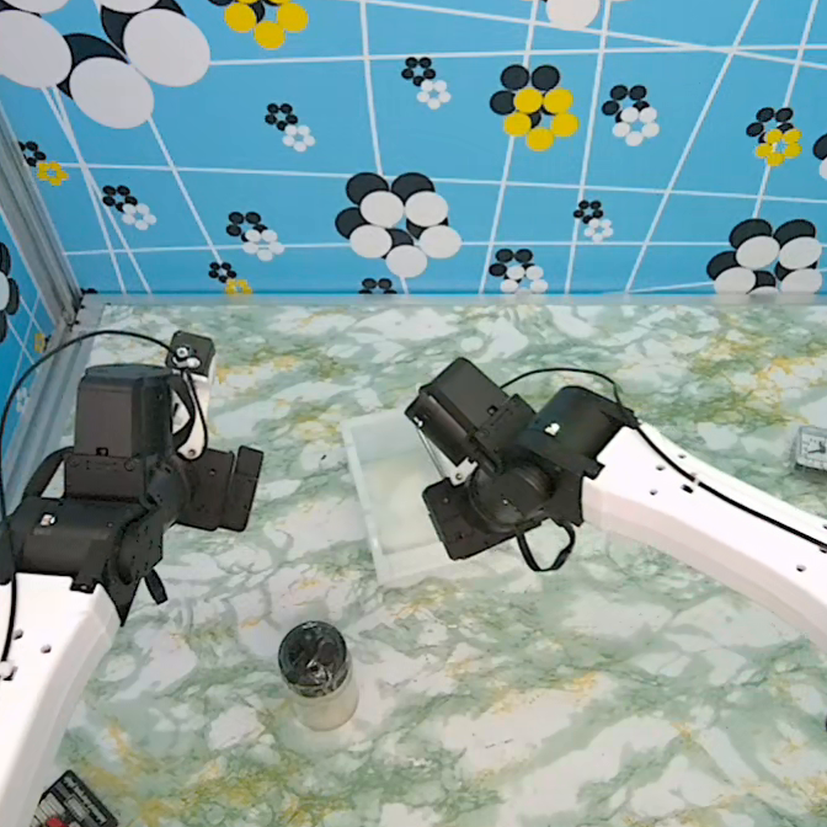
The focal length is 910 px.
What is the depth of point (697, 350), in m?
1.171
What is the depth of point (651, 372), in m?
1.152
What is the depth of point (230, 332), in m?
1.197
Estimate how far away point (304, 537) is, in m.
1.006
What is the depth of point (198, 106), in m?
1.044
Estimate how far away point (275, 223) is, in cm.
117.8
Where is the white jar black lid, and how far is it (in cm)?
(314, 660), 79.7 cm
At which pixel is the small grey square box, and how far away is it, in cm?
(826, 452), 104.1 cm
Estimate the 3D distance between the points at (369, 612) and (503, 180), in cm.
54.7
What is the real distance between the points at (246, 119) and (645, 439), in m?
0.695
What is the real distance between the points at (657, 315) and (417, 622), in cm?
53.6
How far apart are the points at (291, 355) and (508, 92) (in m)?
0.426
